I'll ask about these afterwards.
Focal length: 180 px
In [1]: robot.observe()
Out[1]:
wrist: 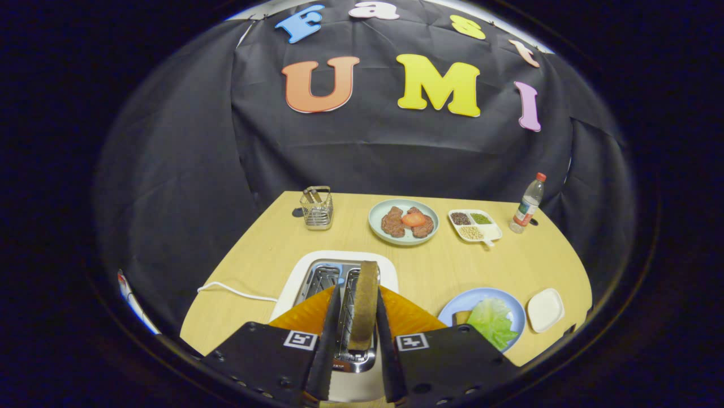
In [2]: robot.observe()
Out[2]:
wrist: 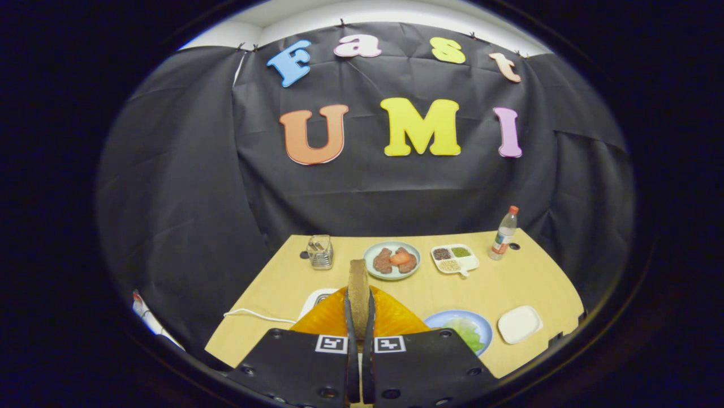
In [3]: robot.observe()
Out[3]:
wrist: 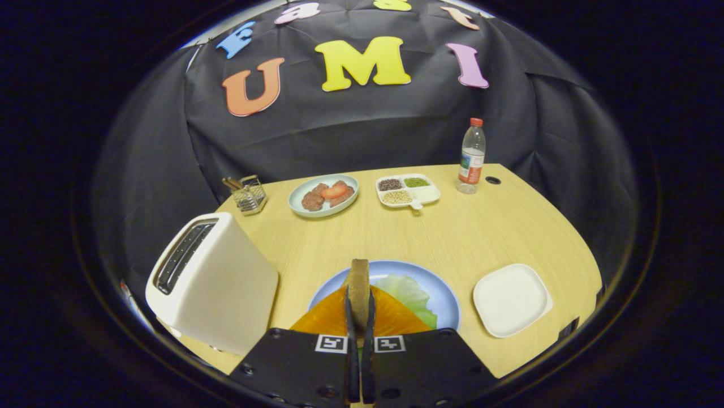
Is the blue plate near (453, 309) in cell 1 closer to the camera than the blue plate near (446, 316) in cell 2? yes
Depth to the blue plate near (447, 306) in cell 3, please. 19.8 cm
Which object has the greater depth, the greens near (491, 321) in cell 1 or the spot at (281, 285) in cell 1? the spot at (281, 285) in cell 1
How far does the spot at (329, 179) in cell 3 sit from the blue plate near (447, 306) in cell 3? 51.9 cm
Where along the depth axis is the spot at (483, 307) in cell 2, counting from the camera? 35.6 cm
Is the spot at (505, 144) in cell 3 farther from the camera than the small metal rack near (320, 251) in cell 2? yes
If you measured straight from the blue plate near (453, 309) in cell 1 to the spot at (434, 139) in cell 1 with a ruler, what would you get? 67.9 cm
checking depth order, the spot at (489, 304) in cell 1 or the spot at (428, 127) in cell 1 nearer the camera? the spot at (489, 304) in cell 1
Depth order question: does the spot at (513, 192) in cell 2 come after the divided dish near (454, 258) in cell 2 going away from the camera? yes
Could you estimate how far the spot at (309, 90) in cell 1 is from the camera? 54.5 cm
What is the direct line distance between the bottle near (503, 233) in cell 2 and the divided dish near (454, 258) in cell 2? 20.8 cm
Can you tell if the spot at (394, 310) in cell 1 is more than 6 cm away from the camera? yes
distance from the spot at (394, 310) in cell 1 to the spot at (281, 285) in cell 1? 31.8 cm
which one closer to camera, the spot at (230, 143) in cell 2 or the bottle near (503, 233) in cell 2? the bottle near (503, 233) in cell 2
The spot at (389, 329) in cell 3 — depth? 7.7 cm
